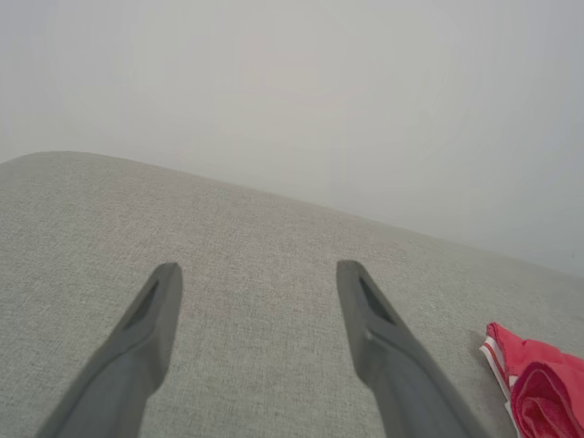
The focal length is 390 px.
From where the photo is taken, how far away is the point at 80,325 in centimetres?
22.9

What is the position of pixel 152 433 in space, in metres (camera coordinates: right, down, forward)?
(-0.069, 0.106, 0.190)

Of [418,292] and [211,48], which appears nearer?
[418,292]

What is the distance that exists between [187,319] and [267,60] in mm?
388

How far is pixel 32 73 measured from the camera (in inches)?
20.06

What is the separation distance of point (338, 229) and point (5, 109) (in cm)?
51.5

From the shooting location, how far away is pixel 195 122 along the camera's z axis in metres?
0.56

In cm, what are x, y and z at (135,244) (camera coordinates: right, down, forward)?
(-12.2, 2.0, 29.8)

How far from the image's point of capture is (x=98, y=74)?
1.692 ft

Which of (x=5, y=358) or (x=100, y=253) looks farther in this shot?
(x=100, y=253)

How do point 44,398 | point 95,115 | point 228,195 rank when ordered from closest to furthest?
point 44,398, point 228,195, point 95,115

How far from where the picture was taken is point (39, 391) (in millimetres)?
192

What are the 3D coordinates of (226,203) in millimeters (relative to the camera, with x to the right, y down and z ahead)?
(-64, -16, 377)

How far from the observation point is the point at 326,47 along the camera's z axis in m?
0.51

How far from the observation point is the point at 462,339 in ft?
0.94

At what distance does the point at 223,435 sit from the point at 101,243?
171 mm

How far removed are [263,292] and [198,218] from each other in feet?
0.34

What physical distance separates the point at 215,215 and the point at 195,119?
0.839 ft

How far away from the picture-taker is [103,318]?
235 mm

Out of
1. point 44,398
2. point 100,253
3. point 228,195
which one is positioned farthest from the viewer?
point 228,195

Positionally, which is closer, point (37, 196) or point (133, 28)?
point (37, 196)

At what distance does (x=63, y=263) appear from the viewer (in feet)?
0.88

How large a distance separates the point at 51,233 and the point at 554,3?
2.046 feet
